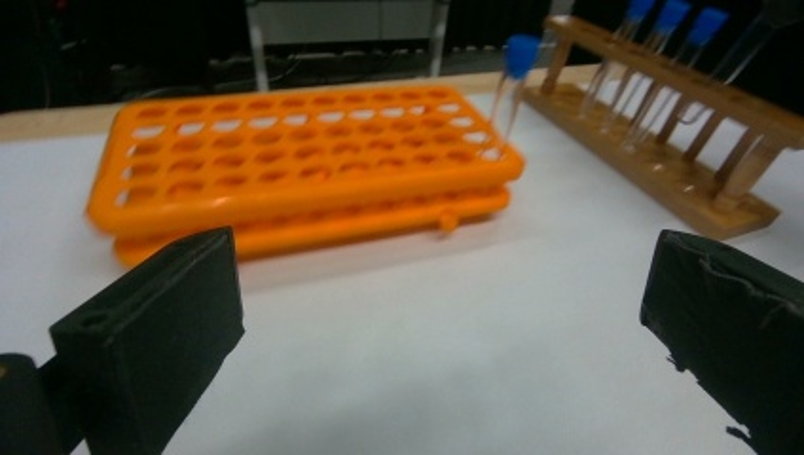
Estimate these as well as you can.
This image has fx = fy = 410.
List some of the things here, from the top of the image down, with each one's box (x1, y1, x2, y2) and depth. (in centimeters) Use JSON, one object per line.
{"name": "test tube with blue cap", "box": [578, 0, 654, 118], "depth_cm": 34.1}
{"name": "test tube with blue cap", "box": [601, 0, 690, 131], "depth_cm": 31.2}
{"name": "test tube with blue cap", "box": [624, 8, 728, 150], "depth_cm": 28.7}
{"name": "wooden test tube rack", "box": [525, 17, 804, 239], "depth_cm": 29.5}
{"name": "test tube with blue cap", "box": [489, 34, 540, 154], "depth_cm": 21.7}
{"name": "orange plastic test tube rack", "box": [87, 85, 523, 265], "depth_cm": 23.6}

